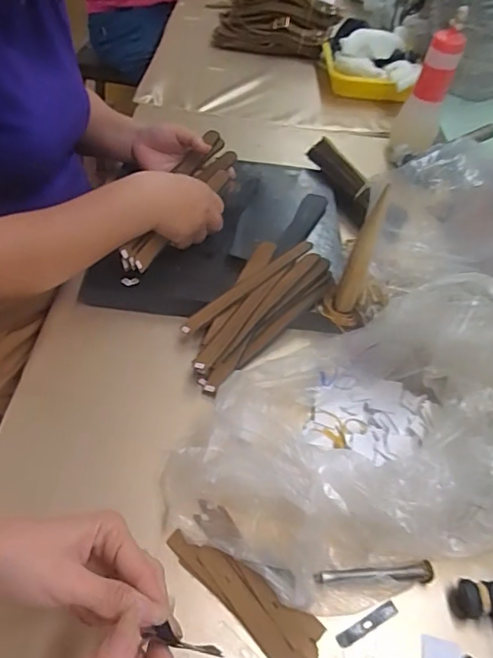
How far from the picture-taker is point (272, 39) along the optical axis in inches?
40.70

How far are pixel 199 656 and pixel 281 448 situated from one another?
0.16 meters

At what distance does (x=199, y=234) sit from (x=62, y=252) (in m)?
0.15

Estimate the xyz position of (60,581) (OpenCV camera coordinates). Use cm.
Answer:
(-10.3, 13.9, 26.0)

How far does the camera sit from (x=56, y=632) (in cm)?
33.5

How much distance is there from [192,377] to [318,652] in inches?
10.13

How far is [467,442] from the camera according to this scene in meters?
0.40

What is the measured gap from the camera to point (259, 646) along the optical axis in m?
0.35

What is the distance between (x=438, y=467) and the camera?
1.261 ft

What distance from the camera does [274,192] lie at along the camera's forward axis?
67.8 centimetres

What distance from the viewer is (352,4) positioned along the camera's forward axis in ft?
4.21

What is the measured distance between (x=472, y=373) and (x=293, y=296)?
19.1 cm

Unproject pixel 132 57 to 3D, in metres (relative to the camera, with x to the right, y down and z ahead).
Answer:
(-0.305, -0.700, 1.327)

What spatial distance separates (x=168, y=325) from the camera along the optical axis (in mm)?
539

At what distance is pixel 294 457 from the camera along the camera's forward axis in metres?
0.38

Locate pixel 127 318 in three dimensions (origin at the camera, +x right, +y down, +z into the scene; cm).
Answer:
(-13.2, -1.0, 53.8)

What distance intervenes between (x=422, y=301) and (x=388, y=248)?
11.0 centimetres

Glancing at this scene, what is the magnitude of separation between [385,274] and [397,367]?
119mm
